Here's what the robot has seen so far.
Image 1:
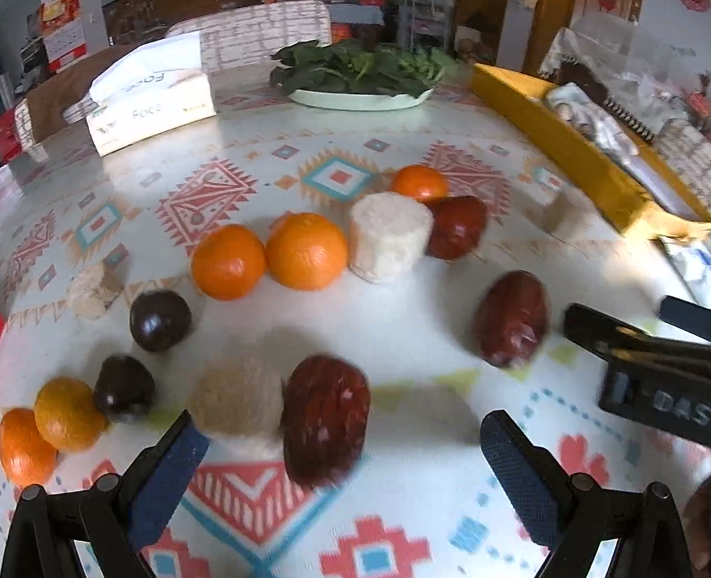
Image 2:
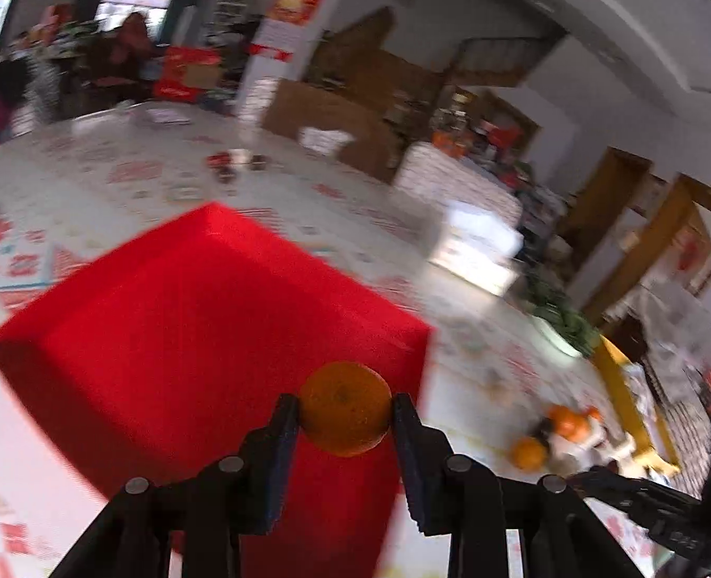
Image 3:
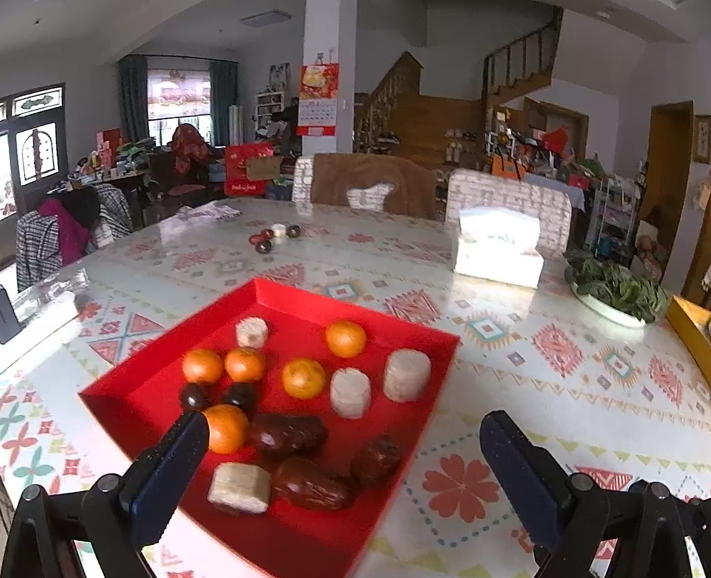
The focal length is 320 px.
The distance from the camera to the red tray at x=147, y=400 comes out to 0.222 metres.
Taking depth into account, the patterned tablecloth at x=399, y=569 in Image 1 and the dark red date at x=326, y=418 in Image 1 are 0.064 metres apart.
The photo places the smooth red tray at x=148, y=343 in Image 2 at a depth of 0.175 metres.
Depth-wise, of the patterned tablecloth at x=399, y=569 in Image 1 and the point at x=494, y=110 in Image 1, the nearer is the patterned tablecloth at x=399, y=569 in Image 1.
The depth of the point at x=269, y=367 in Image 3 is 0.276 metres.
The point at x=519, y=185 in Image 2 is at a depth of 2.697 metres.
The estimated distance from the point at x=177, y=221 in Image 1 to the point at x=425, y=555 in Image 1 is 0.219 metres.
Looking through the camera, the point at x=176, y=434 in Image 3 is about 0.078 metres away.
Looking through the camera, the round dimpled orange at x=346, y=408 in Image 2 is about 0.110 metres away.
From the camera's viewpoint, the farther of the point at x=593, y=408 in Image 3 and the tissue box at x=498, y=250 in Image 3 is the tissue box at x=498, y=250 in Image 3.
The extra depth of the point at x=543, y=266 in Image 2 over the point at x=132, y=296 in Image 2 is 3.271 metres.
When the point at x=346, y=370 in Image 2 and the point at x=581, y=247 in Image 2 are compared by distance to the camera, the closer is the point at x=346, y=370 in Image 2.
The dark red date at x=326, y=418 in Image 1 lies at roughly 0.088 metres from the camera.
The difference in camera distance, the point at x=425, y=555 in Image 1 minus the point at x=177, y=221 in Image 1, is -0.099 metres.
